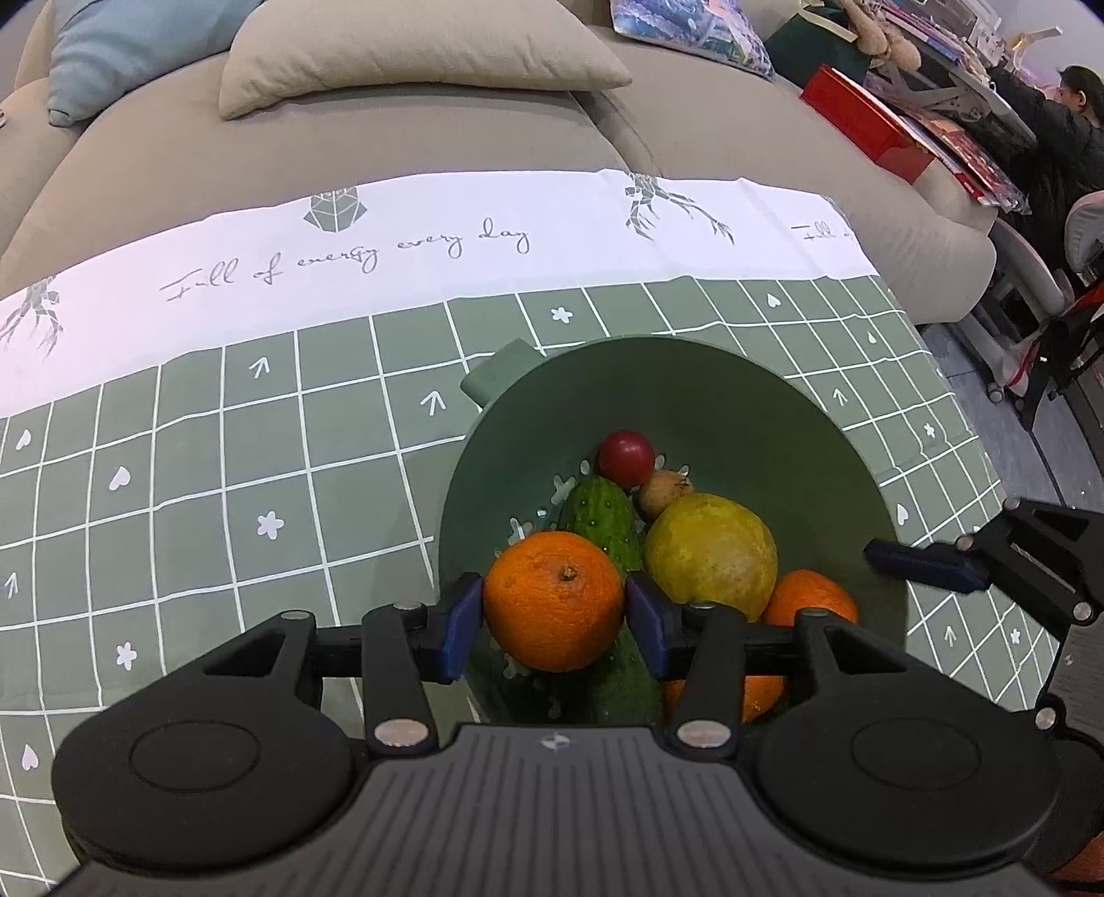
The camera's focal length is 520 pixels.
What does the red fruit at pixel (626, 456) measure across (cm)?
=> 2.7
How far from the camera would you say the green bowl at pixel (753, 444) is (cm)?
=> 24.2
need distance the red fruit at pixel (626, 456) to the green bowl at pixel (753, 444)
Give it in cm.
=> 6.5
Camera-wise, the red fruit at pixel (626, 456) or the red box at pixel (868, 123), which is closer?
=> red fruit
